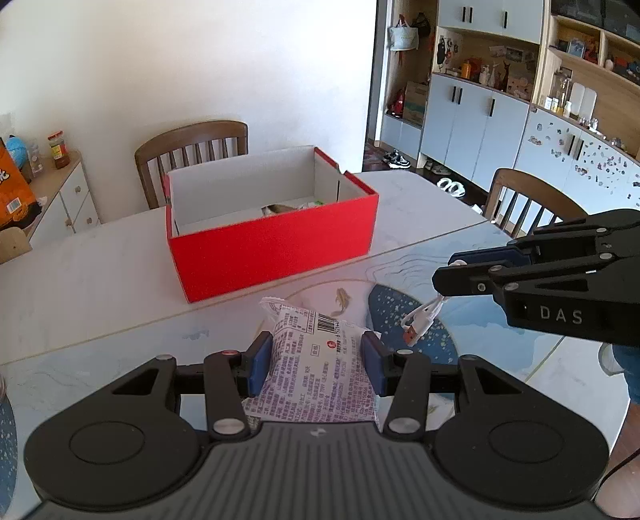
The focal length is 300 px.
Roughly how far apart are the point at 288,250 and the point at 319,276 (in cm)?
6.4

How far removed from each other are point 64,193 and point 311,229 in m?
0.87

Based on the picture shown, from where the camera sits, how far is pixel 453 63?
2.03 metres

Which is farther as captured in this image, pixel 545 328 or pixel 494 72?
pixel 494 72

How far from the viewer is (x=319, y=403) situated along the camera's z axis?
0.12 m

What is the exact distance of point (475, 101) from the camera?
1820 millimetres

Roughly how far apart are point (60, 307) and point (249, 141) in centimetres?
102.9

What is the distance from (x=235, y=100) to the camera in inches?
40.59

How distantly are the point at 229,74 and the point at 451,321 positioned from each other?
3.694 feet

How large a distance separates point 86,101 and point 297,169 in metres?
0.94

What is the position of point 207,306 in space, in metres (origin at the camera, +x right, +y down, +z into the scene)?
(-0.144, 0.052, 0.376)

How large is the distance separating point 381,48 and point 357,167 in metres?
1.96

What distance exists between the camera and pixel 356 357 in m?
0.14

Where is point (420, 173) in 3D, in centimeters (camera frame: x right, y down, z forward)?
(98.9, -89.1, 263.6)

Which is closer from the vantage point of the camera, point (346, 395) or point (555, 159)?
point (346, 395)

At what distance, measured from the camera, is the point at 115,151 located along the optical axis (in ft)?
3.02

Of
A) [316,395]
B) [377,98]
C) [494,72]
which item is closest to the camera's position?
[316,395]

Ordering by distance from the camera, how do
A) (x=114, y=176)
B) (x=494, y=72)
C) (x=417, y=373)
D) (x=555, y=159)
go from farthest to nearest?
1. (x=494, y=72)
2. (x=555, y=159)
3. (x=114, y=176)
4. (x=417, y=373)

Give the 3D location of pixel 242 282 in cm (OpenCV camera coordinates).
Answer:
(-10.0, 2.1, 39.4)

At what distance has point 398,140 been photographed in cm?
280.0

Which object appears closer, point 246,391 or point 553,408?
point 553,408

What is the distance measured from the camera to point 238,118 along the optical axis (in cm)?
108.4

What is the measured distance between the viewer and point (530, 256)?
15.1 cm
